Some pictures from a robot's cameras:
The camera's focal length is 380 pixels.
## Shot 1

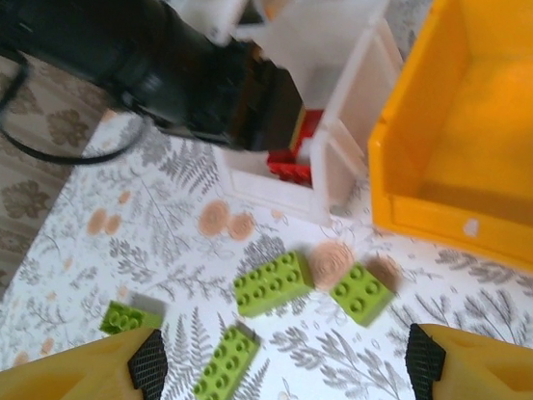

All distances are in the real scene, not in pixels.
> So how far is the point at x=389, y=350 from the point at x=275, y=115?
17.5 centimeters
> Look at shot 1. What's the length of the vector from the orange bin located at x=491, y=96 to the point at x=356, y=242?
15.3 centimeters
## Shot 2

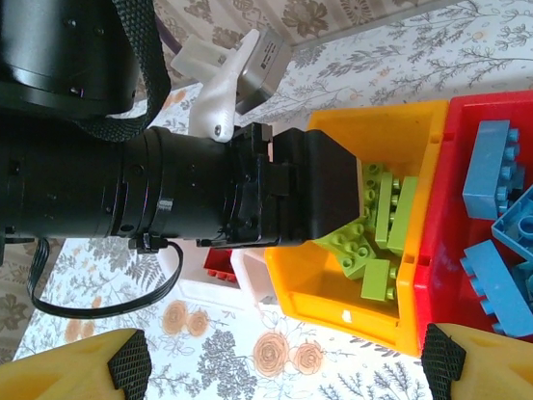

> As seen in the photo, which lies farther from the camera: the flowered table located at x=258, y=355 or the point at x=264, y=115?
The point at x=264, y=115
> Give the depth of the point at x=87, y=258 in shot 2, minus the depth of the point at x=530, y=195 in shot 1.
38.7 centimeters
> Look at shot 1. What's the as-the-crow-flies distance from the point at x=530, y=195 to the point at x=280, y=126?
17.1 centimeters
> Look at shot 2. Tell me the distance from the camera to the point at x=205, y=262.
40.9 centimeters
